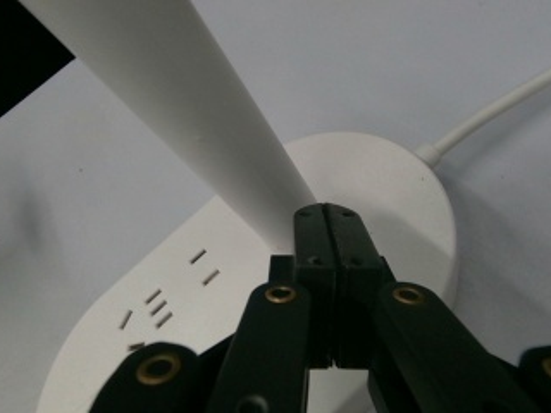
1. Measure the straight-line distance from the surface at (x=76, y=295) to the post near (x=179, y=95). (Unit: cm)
Around 19.1 centimeters, point to point.
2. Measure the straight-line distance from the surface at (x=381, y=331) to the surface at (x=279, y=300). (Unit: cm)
Around 1.8 centimeters, point to point.
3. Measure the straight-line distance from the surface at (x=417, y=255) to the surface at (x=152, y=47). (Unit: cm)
Around 9.5 centimeters, point to point.
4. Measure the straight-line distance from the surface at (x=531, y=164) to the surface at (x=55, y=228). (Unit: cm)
Around 28.0 centimeters, point to point.
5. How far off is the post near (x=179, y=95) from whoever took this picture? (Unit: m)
The post near (x=179, y=95) sits about 0.071 meters away.
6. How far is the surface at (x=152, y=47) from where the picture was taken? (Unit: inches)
2.5 inches.
